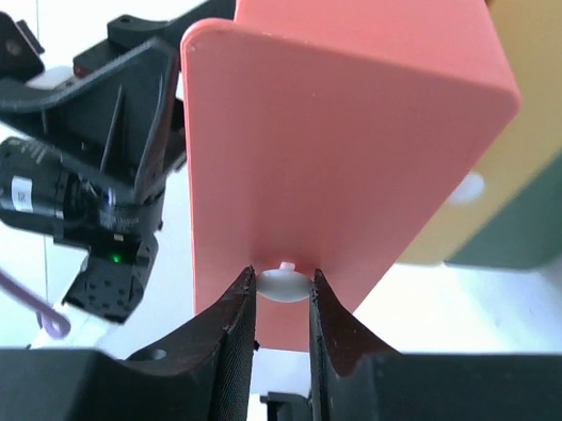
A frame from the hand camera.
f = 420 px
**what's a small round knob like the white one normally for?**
pulling something open

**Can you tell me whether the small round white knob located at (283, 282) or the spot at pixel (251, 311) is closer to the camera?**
the spot at pixel (251, 311)

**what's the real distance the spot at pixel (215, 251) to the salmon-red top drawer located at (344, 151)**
6.0 centimetres

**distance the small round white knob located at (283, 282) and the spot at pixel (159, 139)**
12.6 centimetres

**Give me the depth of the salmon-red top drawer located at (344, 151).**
9.9 centimetres

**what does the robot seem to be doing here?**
it seems to be gripping a small white knob, probably to open or close a drawer.

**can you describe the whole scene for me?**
two black gripper fingers are closed around a small white knob on a salmon-pink panel. behind it are a yellow part with another white knob and a dark green part, all over a white surface. on the left there's a black robot arm or similar device with a small green light.

